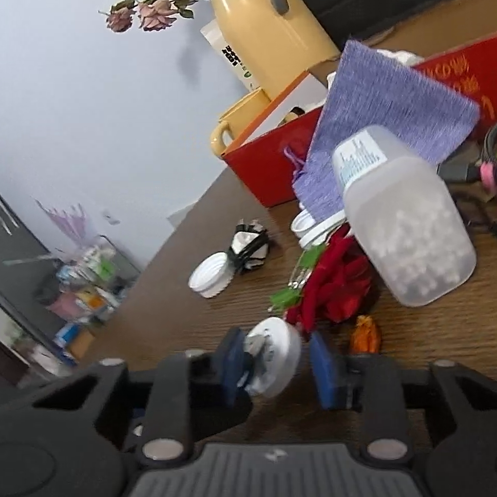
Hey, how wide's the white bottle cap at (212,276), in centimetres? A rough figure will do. It's about 4 cm across.
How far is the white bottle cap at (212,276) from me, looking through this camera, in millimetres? It's roughly 309 mm from the lens.
